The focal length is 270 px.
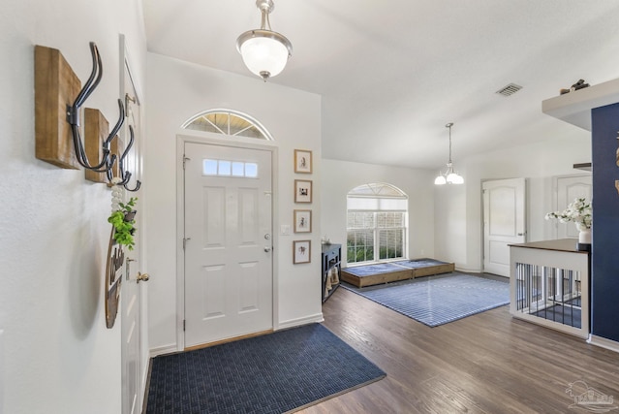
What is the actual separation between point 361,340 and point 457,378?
36.4 inches

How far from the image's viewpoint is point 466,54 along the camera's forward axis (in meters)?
2.84

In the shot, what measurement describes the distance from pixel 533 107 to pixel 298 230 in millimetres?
4143

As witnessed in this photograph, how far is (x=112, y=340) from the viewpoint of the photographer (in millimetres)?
1098

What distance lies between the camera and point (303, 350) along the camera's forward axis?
2.61 meters

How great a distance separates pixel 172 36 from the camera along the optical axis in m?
2.31

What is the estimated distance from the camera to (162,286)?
252cm

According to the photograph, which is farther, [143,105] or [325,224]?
[325,224]

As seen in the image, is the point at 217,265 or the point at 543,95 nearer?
the point at 217,265

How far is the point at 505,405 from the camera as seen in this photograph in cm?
189

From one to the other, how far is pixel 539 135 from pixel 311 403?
5.96 m

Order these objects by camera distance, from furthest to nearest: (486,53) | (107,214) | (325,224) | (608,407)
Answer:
(325,224) > (486,53) > (608,407) > (107,214)

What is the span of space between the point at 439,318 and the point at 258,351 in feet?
7.53

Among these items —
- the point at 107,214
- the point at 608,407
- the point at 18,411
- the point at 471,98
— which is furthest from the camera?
the point at 471,98

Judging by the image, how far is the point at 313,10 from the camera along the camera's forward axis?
2.14 metres

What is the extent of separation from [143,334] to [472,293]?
4.66 metres

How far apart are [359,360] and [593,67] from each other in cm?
447

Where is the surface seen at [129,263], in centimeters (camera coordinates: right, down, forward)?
(-103, 32, 152)

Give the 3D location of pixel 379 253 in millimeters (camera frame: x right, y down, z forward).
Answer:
(1588, 1058, 6048)

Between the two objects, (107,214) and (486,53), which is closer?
(107,214)

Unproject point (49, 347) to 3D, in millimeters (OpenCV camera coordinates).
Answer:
(-537, 291, 551)

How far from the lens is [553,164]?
5.02 m

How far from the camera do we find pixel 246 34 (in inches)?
61.2
